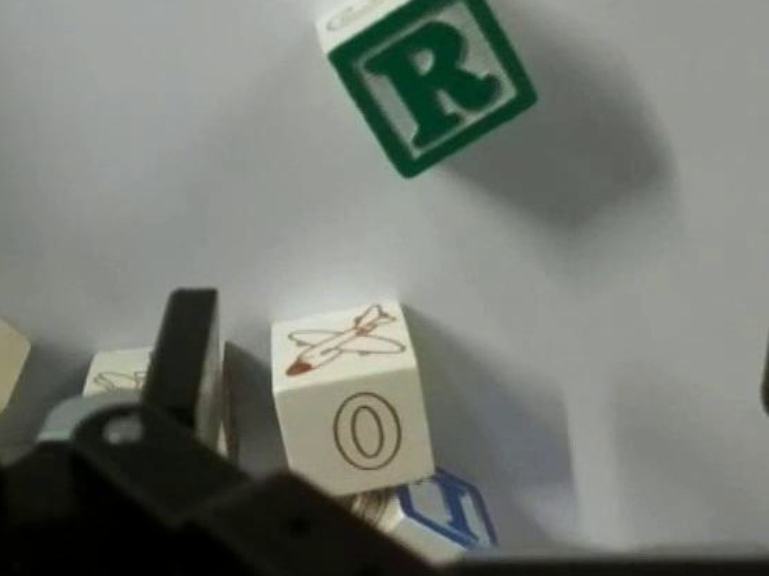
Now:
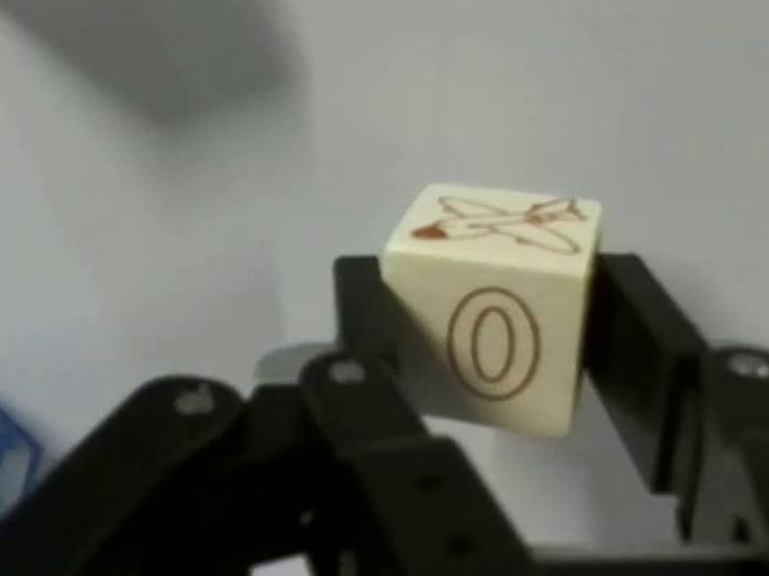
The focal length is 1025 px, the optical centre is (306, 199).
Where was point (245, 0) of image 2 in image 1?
[625, 120]
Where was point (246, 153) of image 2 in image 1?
[634, 239]
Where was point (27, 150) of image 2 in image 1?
[458, 266]
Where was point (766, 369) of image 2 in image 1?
on the gripper
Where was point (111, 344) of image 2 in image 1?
[532, 413]
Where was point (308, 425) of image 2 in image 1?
on the gripper
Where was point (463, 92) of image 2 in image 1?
out of view
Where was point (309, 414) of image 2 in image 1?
on the gripper
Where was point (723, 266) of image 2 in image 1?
out of view
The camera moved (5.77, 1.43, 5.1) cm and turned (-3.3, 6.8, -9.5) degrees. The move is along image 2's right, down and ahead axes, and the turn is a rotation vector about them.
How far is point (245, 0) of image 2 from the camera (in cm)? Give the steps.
In image 1: (625, 120)
Lens distortion: small
With the camera's turn undone = (625, 120) rotated by (3.3, -6.8, 9.5) degrees = (511, 106)
Parallax in x = 511 − 245 = 266 px
Pixels from centre = 511 − 306 = 205 px
Depth = (focal length × move right − pixels from centre × move ahead) ÷ parallax = (1025 × 5.77 − 205 × 5.1) ÷ 266 = (5914.25 − 1045.5) ÷ 266 = 4868.75 ÷ 266 = 18.3 cm
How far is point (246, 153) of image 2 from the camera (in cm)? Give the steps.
In image 1: (634, 239)
Lens distortion: small
With the camera's turn undone = (634, 239) rotated by (3.3, -6.8, 9.5) degrees = (498, 222)
Parallax in x = 498 − 246 = 252 px
Pixels from centre = 498 − 306 = 192 px
Depth = (focal length × move right − pixels from centre × move ahead) ÷ parallax = (1025 × 5.77 − 192 × 5.1) ÷ 252 = (5914.25 − 979.2) ÷ 252 = 4935.05 ÷ 252 = 19.6 cm
